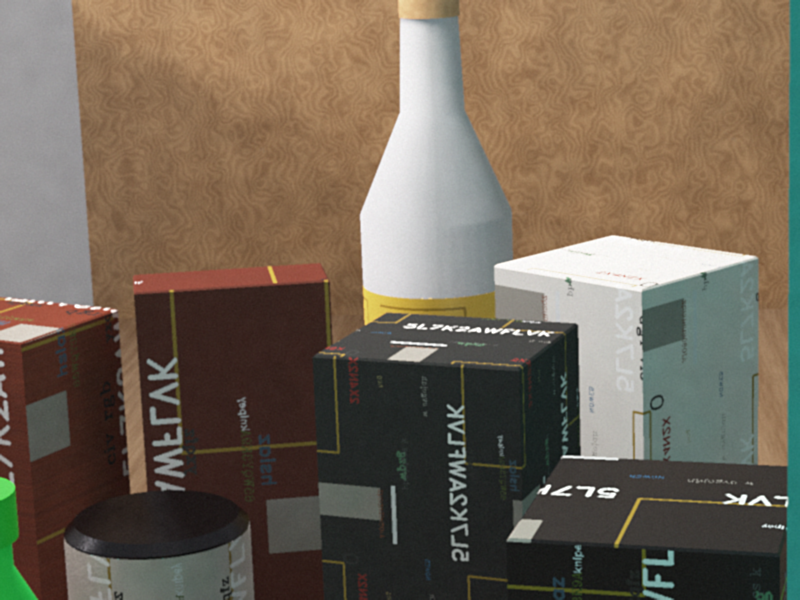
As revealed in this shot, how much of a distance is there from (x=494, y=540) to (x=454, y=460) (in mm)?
30

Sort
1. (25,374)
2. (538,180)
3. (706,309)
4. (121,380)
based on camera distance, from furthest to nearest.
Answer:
(538,180), (121,380), (25,374), (706,309)

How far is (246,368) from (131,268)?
74.4 cm

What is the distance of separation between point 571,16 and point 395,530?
921 mm

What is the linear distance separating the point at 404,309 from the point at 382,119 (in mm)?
601

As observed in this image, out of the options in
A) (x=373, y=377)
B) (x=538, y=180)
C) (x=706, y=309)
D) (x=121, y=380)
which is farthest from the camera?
(x=538, y=180)

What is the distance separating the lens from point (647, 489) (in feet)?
1.985

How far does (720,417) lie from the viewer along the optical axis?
0.851m

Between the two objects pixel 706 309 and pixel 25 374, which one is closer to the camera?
pixel 706 309

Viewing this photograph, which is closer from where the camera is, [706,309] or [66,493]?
[706,309]

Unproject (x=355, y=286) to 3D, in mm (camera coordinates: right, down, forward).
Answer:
(-35, -11, 1633)

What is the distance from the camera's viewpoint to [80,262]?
396.2cm

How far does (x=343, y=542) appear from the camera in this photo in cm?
71.5

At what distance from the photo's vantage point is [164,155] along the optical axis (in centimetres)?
162.4

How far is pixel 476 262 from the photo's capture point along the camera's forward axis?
3.322 feet

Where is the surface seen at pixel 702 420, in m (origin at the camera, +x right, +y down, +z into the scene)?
(0.123, 0.049, 0.843)

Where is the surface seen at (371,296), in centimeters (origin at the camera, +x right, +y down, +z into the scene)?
(-1.4, -0.2, 103.2)

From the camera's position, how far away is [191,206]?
5.351 feet

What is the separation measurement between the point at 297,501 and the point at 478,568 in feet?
0.819

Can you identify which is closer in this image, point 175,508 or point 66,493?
point 175,508

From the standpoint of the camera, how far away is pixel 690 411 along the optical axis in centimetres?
83.6

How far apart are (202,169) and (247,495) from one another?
2.368ft

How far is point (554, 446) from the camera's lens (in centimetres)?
71.6
